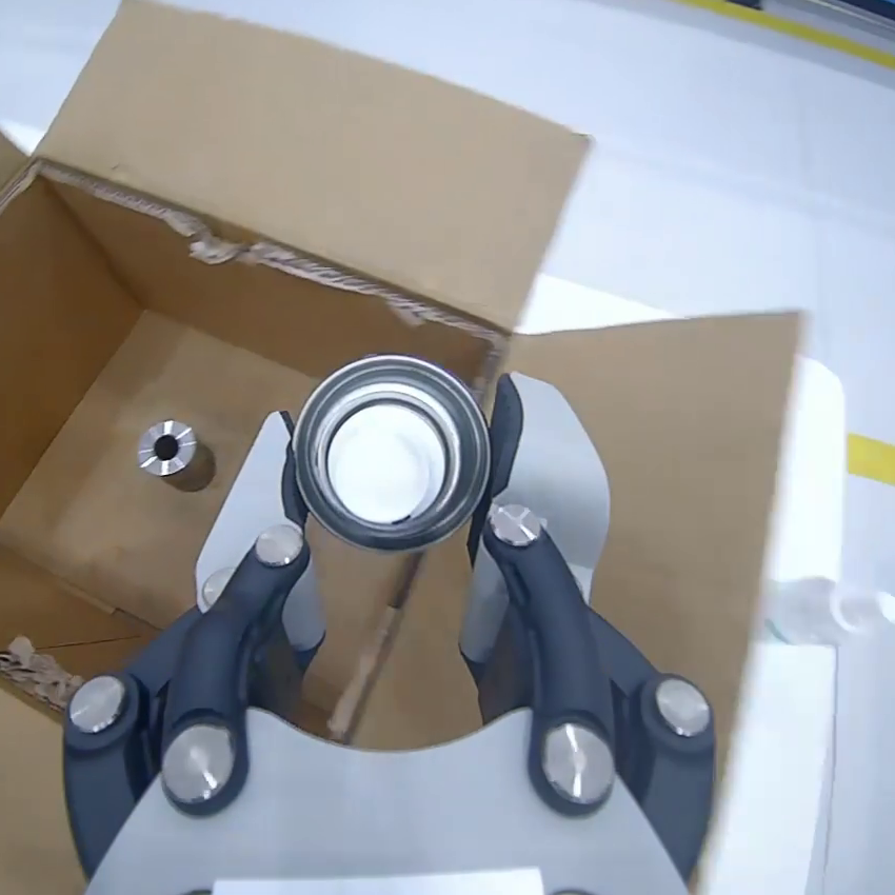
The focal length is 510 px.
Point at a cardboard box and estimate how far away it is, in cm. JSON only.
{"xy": [238, 210], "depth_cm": 27.5}
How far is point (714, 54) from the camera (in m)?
1.593
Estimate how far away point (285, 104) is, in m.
0.285
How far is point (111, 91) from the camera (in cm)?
29.3
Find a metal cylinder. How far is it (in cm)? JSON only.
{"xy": [172, 453], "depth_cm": 34.8}
